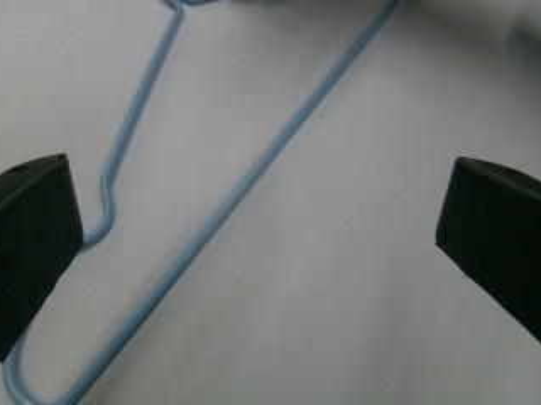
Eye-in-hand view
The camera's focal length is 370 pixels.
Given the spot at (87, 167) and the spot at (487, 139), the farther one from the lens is the spot at (487, 139).
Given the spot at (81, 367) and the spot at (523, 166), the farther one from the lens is the spot at (523, 166).
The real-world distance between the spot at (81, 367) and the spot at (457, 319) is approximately 0.16 m.
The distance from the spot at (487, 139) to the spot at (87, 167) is 0.22 m.
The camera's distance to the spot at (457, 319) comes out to 0.17 m.
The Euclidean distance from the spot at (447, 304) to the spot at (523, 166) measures 0.11 m.
